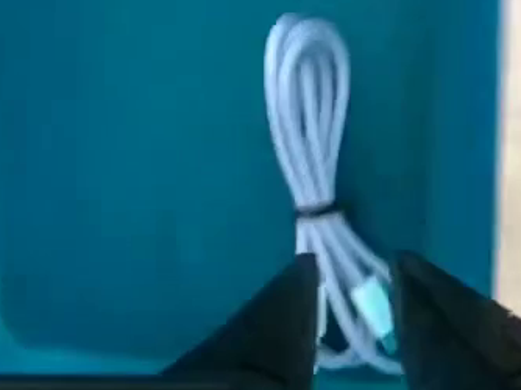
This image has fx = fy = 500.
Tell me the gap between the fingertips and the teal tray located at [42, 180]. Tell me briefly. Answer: My estimate: 5.2 in.
